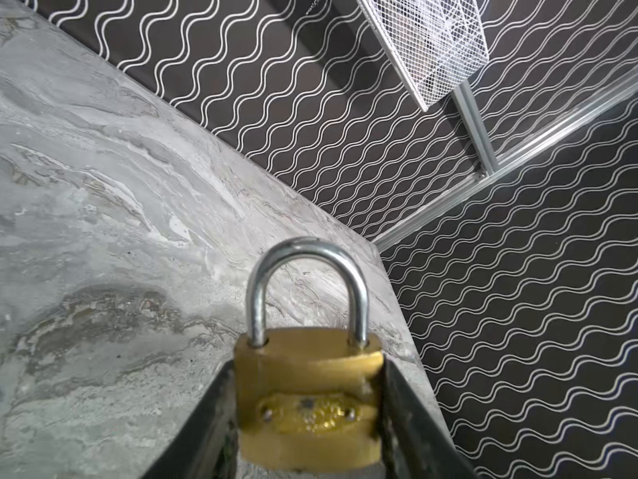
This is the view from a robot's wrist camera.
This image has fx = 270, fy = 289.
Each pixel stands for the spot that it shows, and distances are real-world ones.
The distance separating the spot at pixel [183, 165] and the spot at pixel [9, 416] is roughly 299 millimeters.
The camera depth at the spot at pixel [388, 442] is 85 millimeters.
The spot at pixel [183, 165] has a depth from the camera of 382 millimeters.
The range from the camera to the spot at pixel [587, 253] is 604 millimeters.
